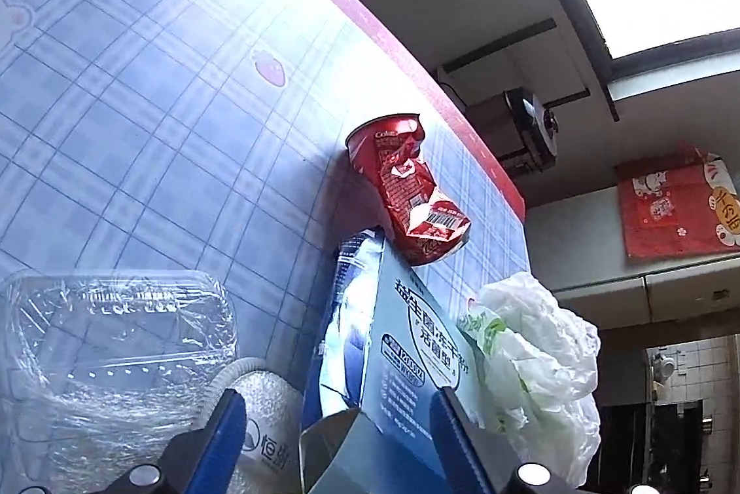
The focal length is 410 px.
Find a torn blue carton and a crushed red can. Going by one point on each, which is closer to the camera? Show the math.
Torn blue carton: pixel (388, 349), depth: about 17.5 cm
Crushed red can: pixel (428, 225), depth: about 25.5 cm
Comparison: 17.5 < 25.5
Answer: torn blue carton
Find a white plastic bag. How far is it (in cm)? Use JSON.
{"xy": [559, 409], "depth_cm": 23.5}
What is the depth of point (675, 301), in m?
1.241
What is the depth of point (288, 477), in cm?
14.3
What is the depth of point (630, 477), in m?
2.340
